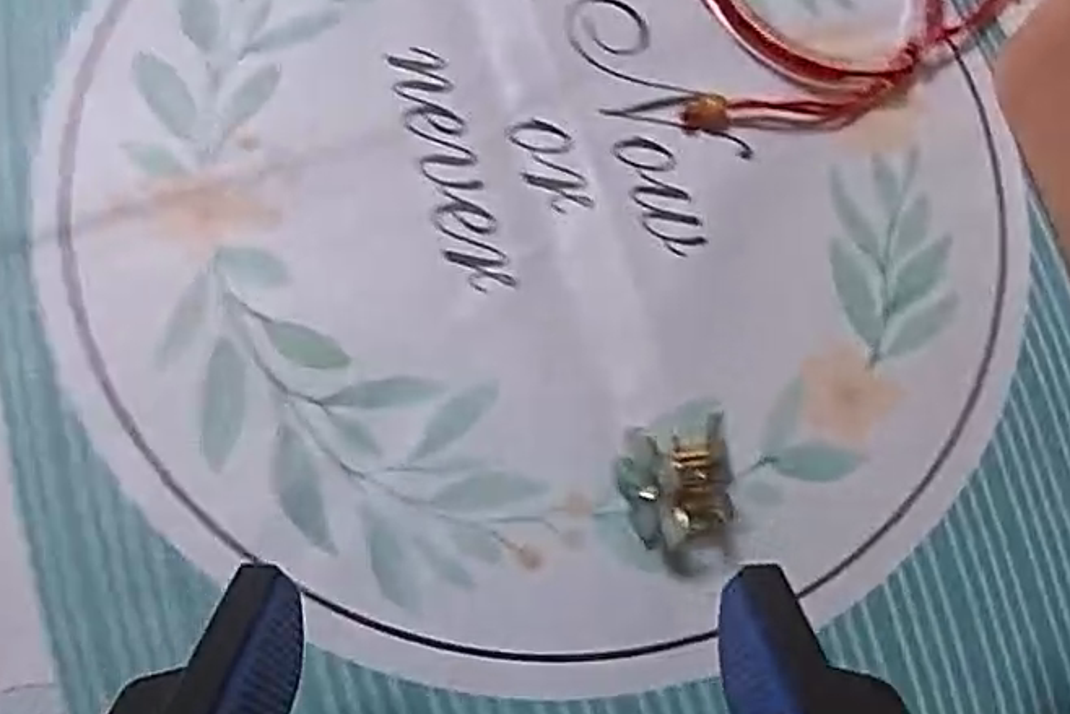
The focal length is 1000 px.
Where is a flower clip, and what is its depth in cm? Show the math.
Pixel: (680, 505)
Edge pixels: (626, 510), (730, 489)
Apparent size = sqrt((730 - 626)^2 + (510 - 489)^2) = 106 px
Actual size: about 1.8 cm
Distance = focal length * actual size / apparent size = 1000 * 1.8 / 106 = 17.0 cm
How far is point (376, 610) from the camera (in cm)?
16.2
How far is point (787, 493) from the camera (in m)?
0.175
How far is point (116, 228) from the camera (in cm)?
17.7
